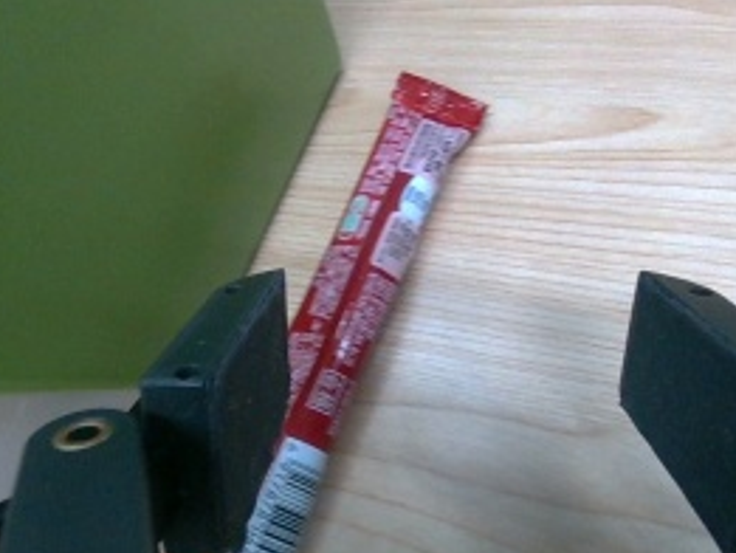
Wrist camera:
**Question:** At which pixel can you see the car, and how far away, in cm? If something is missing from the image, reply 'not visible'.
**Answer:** not visible

**Question:** Find a green box. Give the pixel, then the depth in cm. If something is missing from the image, reply 'not visible'.
**Answer:** x=52, y=148, 11 cm

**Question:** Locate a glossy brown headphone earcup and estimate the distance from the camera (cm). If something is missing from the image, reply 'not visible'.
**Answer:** not visible

